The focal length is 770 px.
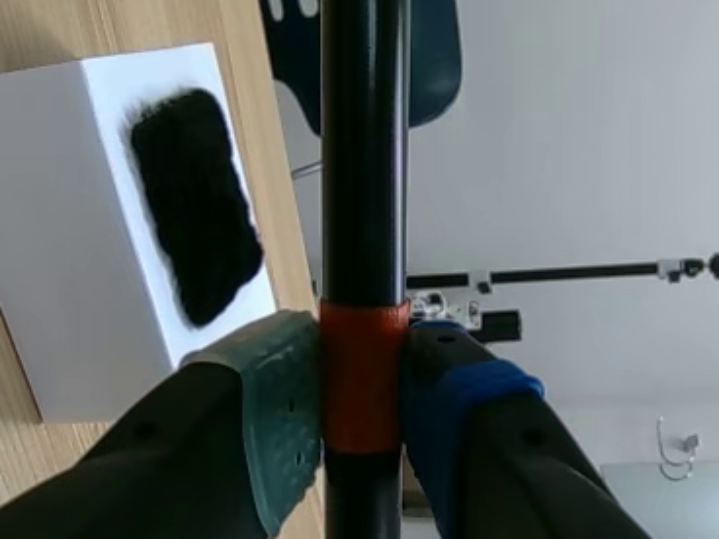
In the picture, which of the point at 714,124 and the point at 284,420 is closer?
the point at 284,420

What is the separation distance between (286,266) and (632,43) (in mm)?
1240

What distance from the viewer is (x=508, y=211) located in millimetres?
1903

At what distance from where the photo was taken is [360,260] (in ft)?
0.342

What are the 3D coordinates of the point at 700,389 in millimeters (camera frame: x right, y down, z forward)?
(984, 346, 2108)

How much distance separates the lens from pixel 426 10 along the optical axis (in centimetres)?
101.0

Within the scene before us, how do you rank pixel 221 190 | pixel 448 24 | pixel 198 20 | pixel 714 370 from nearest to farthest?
pixel 221 190, pixel 198 20, pixel 448 24, pixel 714 370

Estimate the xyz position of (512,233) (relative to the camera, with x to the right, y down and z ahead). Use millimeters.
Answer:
(391, -91, 1937)

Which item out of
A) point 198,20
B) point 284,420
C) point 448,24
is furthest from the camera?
point 448,24

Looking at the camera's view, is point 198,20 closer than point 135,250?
No

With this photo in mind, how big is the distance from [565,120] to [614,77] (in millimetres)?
143

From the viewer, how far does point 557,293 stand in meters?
2.020

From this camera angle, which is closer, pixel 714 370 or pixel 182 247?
pixel 182 247

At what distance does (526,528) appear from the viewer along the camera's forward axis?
2.87 inches

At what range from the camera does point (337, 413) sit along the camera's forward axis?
0.109 meters

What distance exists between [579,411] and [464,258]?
651 mm

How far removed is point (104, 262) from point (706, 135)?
64.66 inches

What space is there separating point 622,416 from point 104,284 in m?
2.179

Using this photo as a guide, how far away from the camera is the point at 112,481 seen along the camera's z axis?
3.00 inches

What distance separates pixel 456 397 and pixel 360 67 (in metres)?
0.043

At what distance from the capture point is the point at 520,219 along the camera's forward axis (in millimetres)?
1912

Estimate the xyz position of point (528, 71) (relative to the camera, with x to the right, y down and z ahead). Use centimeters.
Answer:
(37.2, -43.4, 168.5)

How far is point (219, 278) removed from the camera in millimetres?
361
